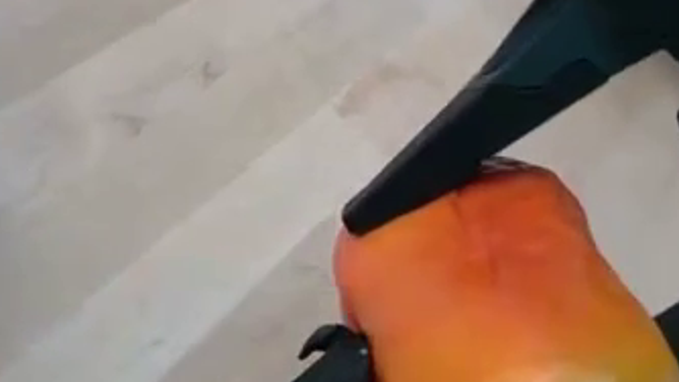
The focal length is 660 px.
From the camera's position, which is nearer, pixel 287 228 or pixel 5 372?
pixel 5 372

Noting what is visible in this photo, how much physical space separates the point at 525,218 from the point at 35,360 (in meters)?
0.251

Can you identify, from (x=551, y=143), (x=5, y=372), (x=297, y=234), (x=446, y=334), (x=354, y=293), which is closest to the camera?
(x=446, y=334)

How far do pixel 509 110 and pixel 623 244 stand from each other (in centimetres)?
29.2

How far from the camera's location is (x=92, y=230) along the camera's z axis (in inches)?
12.48

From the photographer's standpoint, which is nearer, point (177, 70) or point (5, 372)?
point (5, 372)

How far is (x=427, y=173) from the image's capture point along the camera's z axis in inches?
4.49

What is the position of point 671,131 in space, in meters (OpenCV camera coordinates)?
(0.219, -0.041, 0.409)

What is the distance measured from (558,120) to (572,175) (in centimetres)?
3.8

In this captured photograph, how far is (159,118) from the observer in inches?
13.67

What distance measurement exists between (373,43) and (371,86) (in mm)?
30

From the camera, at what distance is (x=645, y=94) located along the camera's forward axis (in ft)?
1.372

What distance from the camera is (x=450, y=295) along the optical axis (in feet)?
0.294

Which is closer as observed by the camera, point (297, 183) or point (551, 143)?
point (297, 183)

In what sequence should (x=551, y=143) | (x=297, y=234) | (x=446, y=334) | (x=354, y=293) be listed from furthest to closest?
(x=551, y=143)
(x=297, y=234)
(x=354, y=293)
(x=446, y=334)

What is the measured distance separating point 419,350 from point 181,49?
31.1 centimetres

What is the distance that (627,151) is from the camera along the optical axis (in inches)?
15.51

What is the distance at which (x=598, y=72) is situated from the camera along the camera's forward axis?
0.348 ft

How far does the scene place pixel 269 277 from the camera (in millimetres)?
320

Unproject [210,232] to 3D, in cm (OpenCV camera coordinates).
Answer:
(-5.9, 2.0, 32.6)

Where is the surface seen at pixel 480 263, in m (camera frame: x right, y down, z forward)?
(0.020, 0.010, 0.093)

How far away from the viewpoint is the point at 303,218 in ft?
1.105

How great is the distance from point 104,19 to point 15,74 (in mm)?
51
